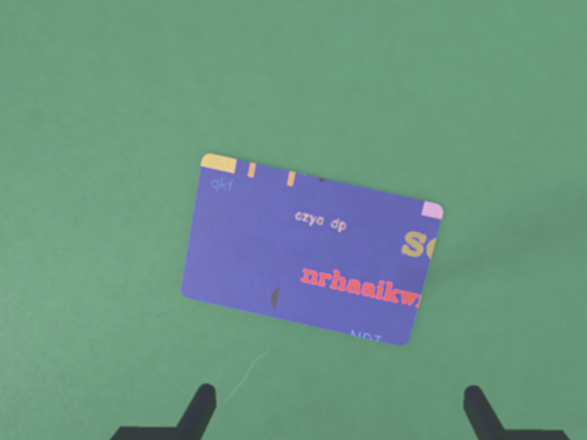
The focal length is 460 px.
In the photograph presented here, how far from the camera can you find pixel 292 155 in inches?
6.29

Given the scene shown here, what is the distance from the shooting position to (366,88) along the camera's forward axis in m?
0.15

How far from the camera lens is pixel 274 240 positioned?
0.17 m

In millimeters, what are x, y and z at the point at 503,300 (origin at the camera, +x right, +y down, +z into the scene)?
(76, 29, 159)

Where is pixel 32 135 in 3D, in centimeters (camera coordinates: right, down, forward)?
(-9.2, -3.0, 17.0)

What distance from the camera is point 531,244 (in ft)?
0.51

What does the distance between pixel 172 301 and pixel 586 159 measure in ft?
0.51

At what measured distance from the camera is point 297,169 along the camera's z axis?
6.32 inches

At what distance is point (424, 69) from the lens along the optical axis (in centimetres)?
14.9

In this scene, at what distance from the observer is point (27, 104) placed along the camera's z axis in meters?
0.17

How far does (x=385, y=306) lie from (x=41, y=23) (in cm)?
15.4

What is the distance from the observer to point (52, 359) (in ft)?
0.61

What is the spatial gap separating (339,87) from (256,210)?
5.1 centimetres

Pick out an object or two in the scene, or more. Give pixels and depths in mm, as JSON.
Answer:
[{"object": "card", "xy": [308, 249], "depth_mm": 164}]
